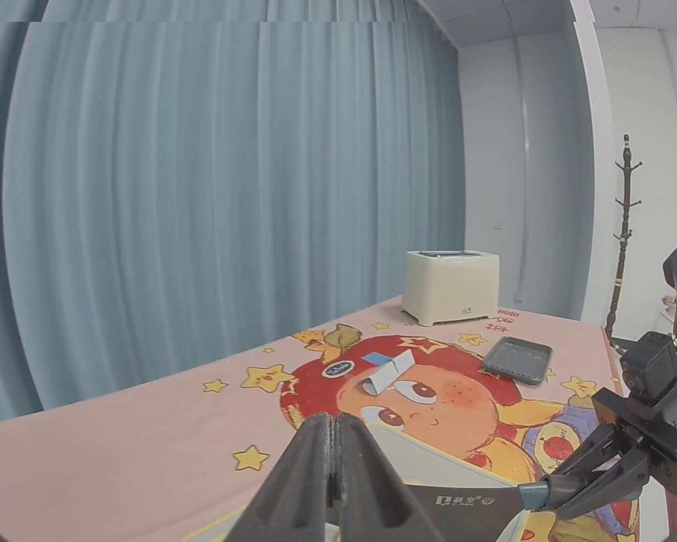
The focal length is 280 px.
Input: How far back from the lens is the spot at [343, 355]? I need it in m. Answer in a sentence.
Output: The spot at [343, 355] lies at roughly 0.497 meters from the camera.
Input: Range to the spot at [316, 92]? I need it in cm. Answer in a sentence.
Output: The distance from the camera to the spot at [316, 92] is 115.3 centimeters.
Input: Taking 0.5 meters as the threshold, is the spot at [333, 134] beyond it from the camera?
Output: Yes
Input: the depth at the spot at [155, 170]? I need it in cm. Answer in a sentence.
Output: Seen from the camera, the spot at [155, 170] lies at a depth of 72.4 centimeters.
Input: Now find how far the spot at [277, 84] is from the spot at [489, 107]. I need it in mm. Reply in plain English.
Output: Straight-line distance, the spot at [489, 107] to the spot at [277, 84]: 2385 millimeters.
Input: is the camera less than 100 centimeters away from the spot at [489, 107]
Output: No
